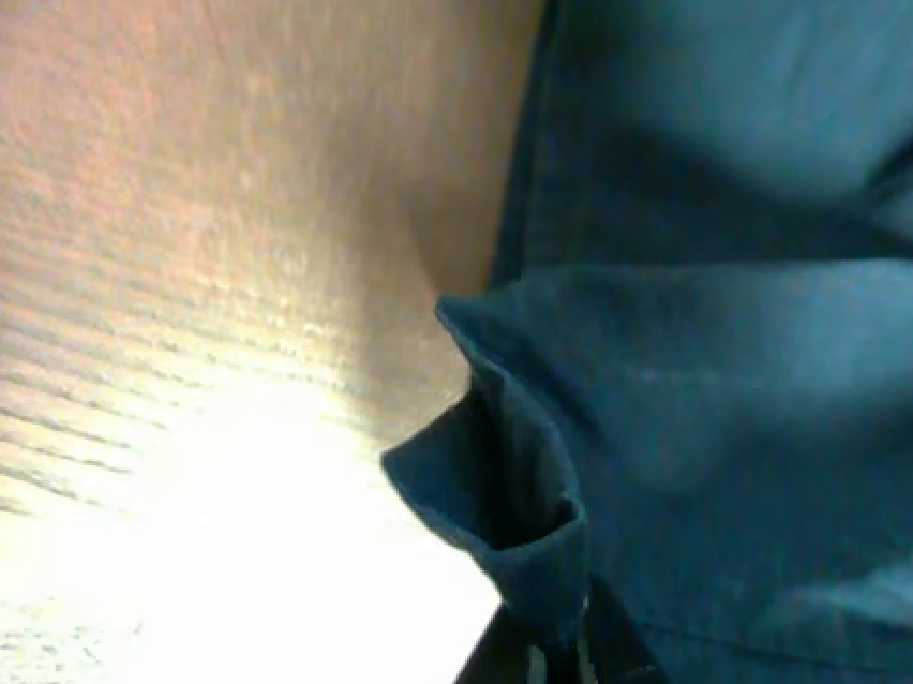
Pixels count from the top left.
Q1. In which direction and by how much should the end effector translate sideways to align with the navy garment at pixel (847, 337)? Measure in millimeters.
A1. Right by 84 millimeters

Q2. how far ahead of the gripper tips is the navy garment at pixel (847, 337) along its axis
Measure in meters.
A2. 0.113 meters

